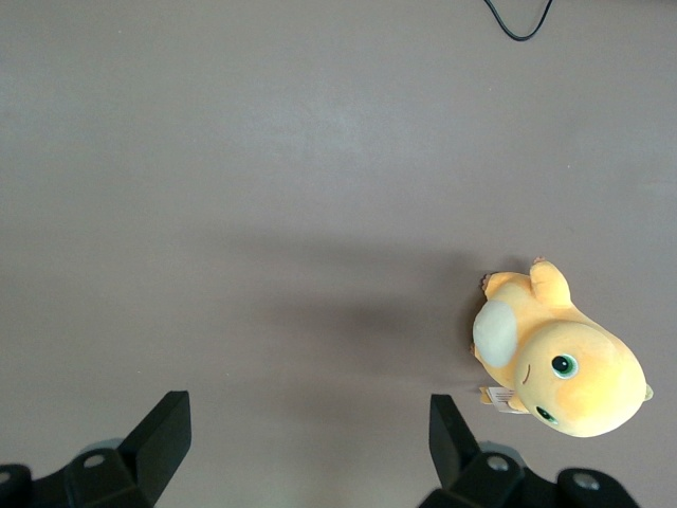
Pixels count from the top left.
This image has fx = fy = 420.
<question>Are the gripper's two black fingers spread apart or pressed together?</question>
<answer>Spread apart</answer>
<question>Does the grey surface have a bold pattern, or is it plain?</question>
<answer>Plain, with faint specks</answer>
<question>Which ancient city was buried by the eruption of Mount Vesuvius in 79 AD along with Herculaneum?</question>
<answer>Pompeii</answer>
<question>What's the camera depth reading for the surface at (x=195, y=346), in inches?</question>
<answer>The surface at (x=195, y=346) lies at roughly 23.6 in from the camera.</answer>
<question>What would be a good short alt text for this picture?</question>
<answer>Yellow stuffed toy near a black robot gripper</answer>
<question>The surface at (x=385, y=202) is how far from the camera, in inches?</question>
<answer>The photo places the surface at (x=385, y=202) at a depth of 22.0 in.</answer>
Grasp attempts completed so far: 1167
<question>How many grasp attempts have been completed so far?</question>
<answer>1167 grasp attempts</answer>
